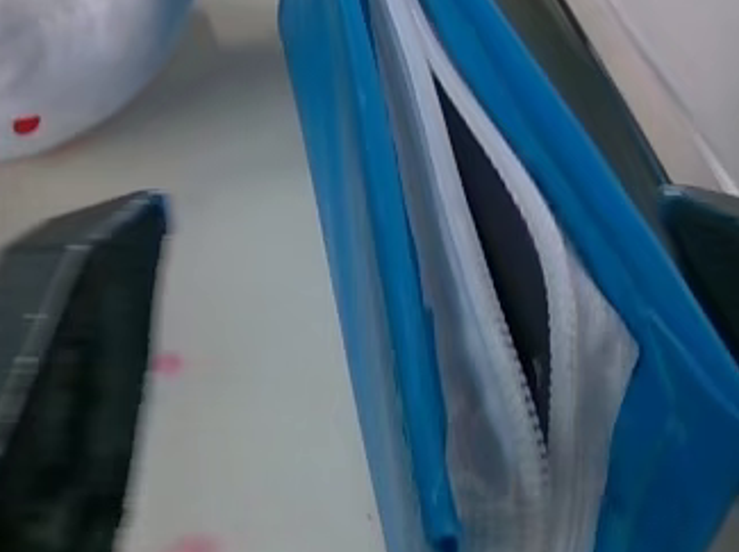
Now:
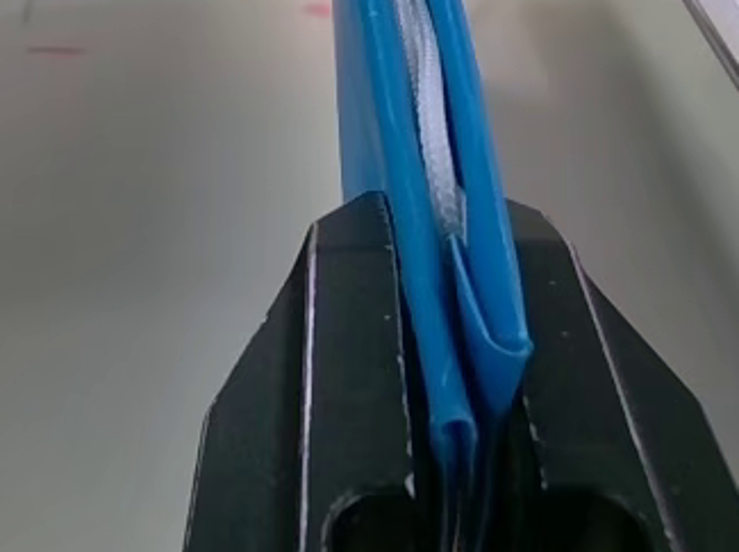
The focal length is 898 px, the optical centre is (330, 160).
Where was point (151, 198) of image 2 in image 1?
out of view
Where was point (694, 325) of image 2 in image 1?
hidden
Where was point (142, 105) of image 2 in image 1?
out of view
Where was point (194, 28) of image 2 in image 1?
out of view
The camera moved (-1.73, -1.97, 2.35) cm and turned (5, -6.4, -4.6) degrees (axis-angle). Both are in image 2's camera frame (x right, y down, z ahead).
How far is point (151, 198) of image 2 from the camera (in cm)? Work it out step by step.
Same point in image 1: out of view, so can't triangulate
Estimated depth ~ 22.1 cm
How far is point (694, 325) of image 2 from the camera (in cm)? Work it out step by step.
Same point in image 1: hidden, so can't triangulate
Estimated depth ~ 18.3 cm
